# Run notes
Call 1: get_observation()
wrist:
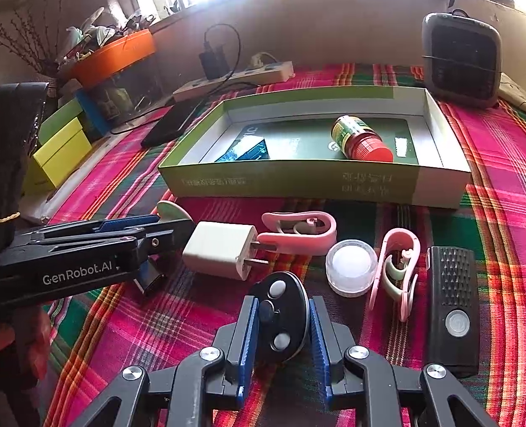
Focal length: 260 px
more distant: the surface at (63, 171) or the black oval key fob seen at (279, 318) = The surface at (63, 171)
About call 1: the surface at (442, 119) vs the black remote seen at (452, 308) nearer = The black remote seen at (452, 308)
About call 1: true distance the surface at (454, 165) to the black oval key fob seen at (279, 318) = 6.5 in
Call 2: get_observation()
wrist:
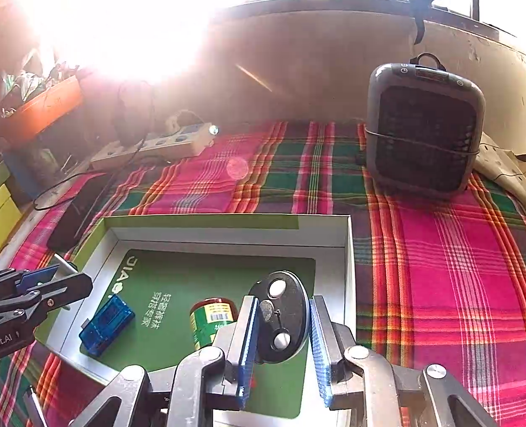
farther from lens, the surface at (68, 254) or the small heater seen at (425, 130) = The surface at (68, 254)
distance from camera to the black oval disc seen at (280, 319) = 4.2 in
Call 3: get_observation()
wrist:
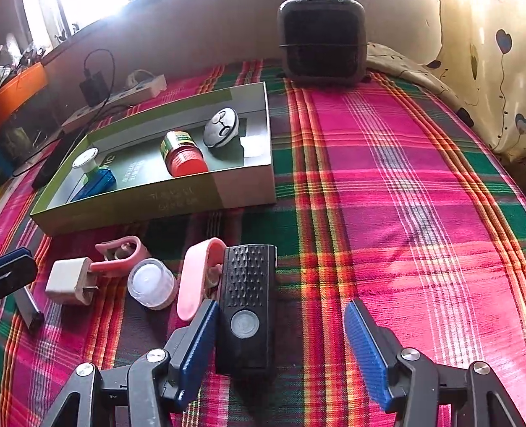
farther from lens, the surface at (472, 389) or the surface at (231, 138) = The surface at (231, 138)
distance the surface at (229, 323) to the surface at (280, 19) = 14.1 in
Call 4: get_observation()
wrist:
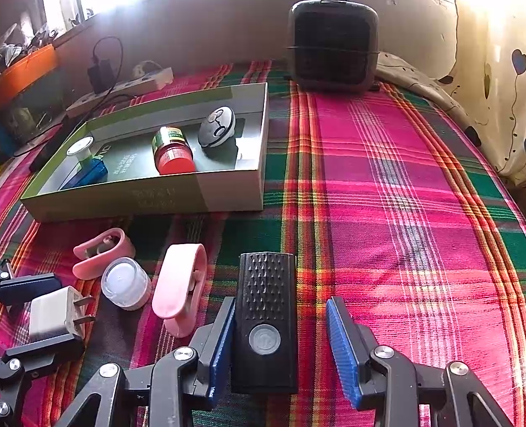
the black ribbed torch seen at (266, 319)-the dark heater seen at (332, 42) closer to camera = The black ribbed torch
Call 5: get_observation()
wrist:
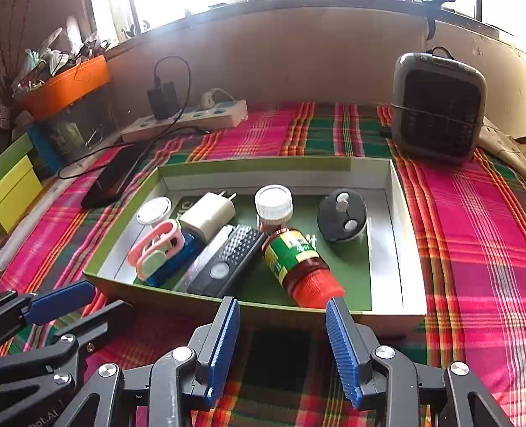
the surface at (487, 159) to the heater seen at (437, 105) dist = 5.8 in
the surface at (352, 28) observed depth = 13.5 in
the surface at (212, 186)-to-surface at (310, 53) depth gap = 5.0 in
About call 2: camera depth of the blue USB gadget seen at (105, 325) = 6.4 in
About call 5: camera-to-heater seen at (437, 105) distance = 8.9 in
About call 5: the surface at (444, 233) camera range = 7.3 in
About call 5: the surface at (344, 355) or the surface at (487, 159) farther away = The surface at (487, 159)
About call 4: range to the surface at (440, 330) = 4.0 in
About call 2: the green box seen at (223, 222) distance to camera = 8.0 in
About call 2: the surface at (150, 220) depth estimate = 8.8 in
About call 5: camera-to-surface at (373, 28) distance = 13.0 in
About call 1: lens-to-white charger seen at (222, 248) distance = 5.9 in
